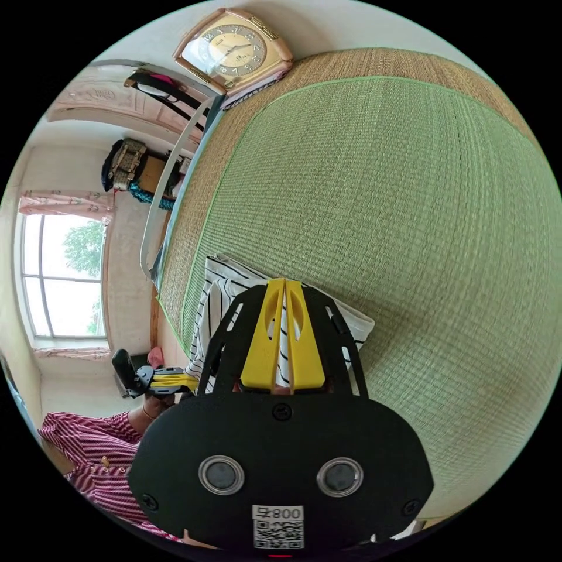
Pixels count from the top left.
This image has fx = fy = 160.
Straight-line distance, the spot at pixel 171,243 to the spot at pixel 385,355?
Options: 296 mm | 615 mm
615 mm
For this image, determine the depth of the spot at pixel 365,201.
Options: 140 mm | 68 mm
140 mm
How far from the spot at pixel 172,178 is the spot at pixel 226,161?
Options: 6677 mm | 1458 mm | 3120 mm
1458 mm
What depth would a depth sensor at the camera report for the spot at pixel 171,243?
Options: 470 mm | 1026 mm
470 mm
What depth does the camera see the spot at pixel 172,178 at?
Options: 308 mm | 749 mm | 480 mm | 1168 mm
1168 mm
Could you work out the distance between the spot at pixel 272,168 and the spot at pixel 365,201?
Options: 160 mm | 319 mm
160 mm
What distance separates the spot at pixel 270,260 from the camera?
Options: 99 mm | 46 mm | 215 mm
215 mm
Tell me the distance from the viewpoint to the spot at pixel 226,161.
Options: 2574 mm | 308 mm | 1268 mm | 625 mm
308 mm
